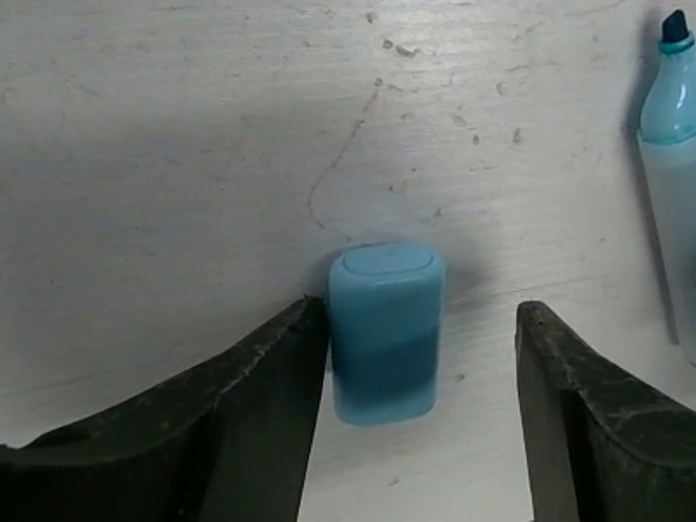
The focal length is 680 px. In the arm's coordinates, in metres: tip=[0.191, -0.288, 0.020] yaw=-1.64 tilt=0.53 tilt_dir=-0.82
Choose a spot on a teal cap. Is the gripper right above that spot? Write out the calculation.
Teal cap: at (385, 355)
Going straight down, the gripper lands at: (416, 314)
Offset right in the picture: about -0.011 m
Offset up in the picture: about -0.001 m
Picture right, in the arm's axes = (cos(yaw), sin(yaw)) = (cos(-1.64), sin(-1.64)) = (-0.069, -0.998)
Picture up, in the arm's axes = (-sin(yaw), cos(yaw)) = (0.998, -0.069)
Move = offset right * picture right + offset up * picture up = -0.011 * (-0.069, -0.998) + (-0.001) * (0.998, -0.069) = (0.000, 0.011) m
Goal = tip + move = (0.191, -0.288) + (0.000, 0.011) = (0.191, -0.277) m
Length of the move = sqrt(0.000^2 + 0.011^2) = 0.011 m
Lined up (within 0.02 m)? 0.011 < 0.02, so yes
